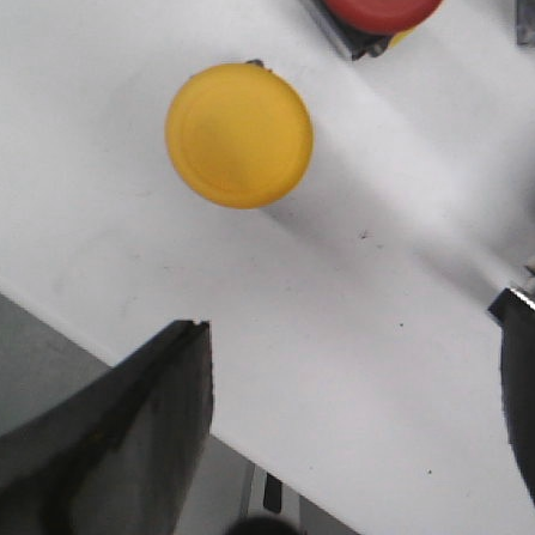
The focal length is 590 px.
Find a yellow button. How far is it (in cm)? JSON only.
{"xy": [239, 128], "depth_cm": 15.3}
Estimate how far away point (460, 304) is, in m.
0.252
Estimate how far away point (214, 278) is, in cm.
23.4
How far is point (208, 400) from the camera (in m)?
0.117
